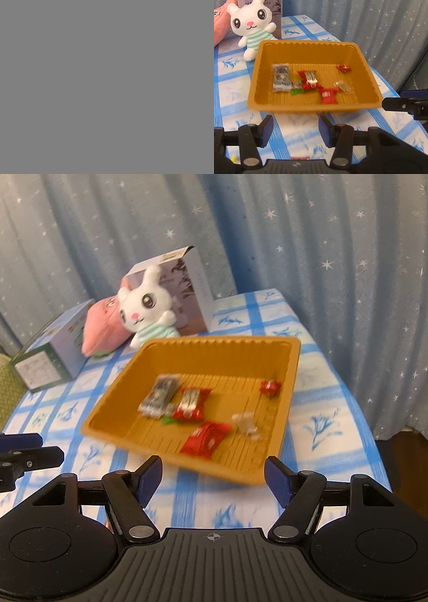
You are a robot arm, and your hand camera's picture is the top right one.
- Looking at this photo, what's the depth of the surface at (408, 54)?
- 107.1cm
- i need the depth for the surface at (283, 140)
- 28.1cm
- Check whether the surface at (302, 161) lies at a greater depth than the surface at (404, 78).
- no
